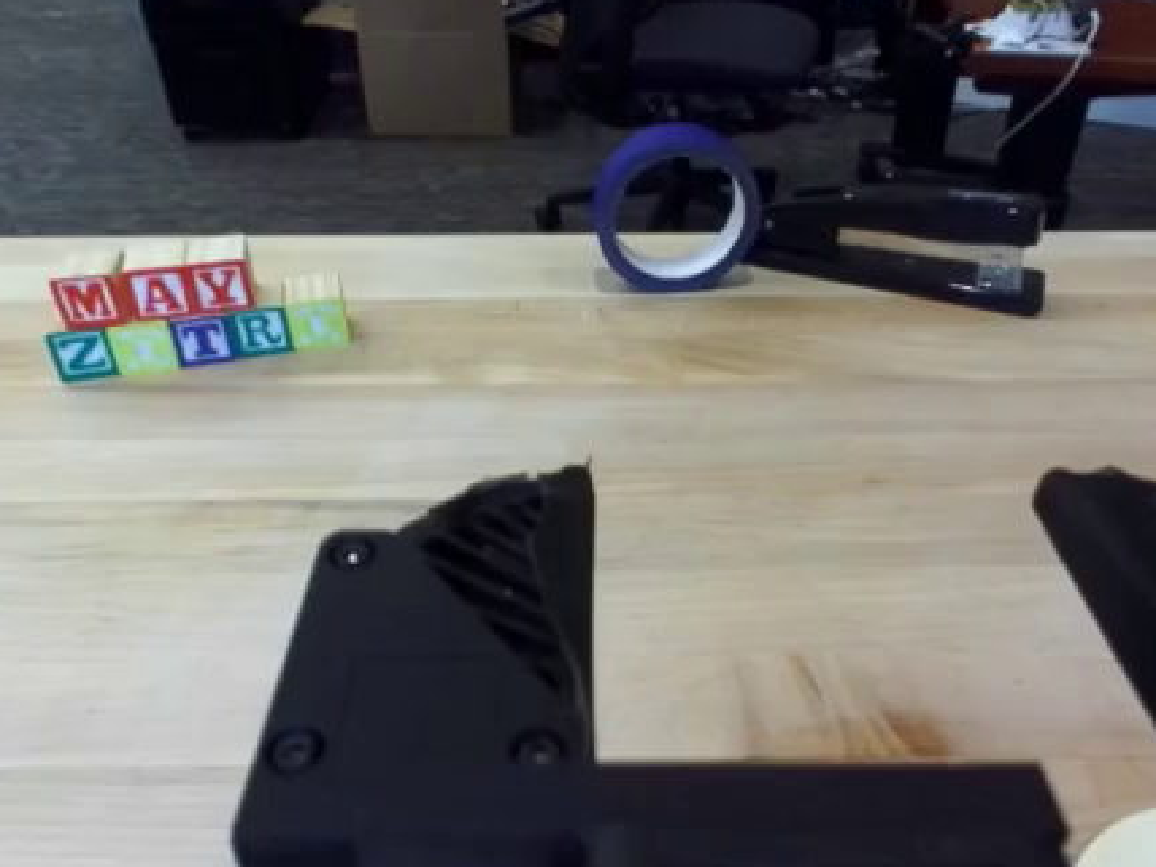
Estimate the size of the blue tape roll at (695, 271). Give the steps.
True span ≈ 9.7 cm
Edges: (676, 122), (676, 290)
Apparent span = 290 - 122 = 168 px
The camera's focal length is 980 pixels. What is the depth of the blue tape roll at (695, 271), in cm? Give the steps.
Distance = focal length × true span / apparent span = 980 × 9.7 / 168 = 56.6 cm
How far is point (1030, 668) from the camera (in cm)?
36.8
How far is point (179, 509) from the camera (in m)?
0.44
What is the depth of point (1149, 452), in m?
0.47
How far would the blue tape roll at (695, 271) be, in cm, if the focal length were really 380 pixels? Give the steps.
Distance = focal length × true span / apparent span = 380 × 9.7 / 168 = 21.9 cm
